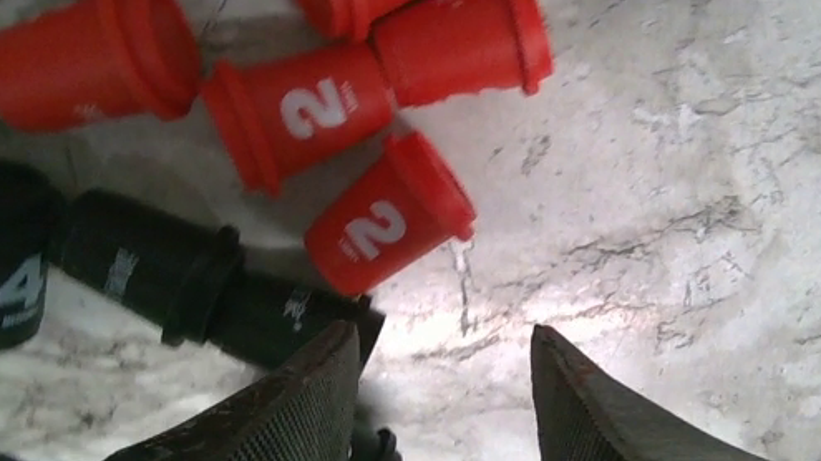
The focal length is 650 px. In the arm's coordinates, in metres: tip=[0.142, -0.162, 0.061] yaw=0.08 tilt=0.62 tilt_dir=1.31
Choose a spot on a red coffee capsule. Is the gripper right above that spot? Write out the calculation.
Red coffee capsule: pixel (408, 204)
Going straight down, the gripper lands at: (398, 284)
Error right in the image ≈ 0.002 m
Error up in the image ≈ 0.025 m
Image right, in the arm's axes = (cos(yaw), sin(yaw)) = (cos(0.08), sin(0.08)) = (0.997, 0.080)
Image up, in the arm's axes = (-sin(yaw), cos(yaw)) = (-0.080, 0.997)
Move = error right * image right + error up * image up = 0.002 * (0.997, 0.080) + 0.025 * (-0.080, 0.997) = (0.000, 0.025) m
New position = tip + move = (0.142, -0.162) + (0.000, 0.025) = (0.142, -0.137) m
Distance to move = sqrt(0.000^2 + 0.025^2) = 0.025 m
Lined up (within 0.02 m)? 0.025 >= 0.02, so no
